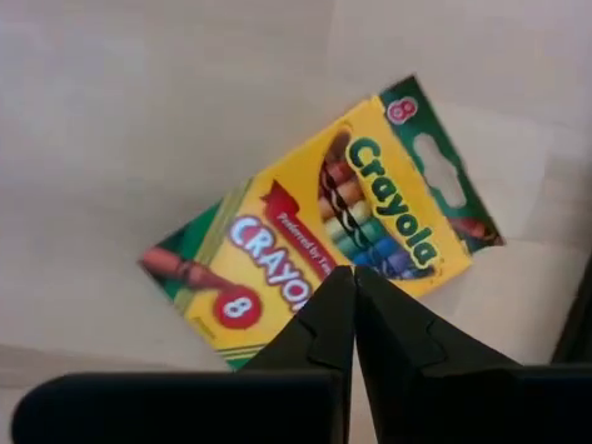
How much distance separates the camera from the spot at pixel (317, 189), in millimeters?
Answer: ~142 millimeters
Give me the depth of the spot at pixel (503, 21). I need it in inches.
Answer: ~5.2 inches
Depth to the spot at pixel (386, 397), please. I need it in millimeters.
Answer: ~82 millimeters
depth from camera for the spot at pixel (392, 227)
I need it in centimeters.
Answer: ~14.4 centimeters
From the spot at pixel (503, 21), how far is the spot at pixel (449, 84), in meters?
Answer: ~0.027 meters
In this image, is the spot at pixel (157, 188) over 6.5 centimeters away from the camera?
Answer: yep
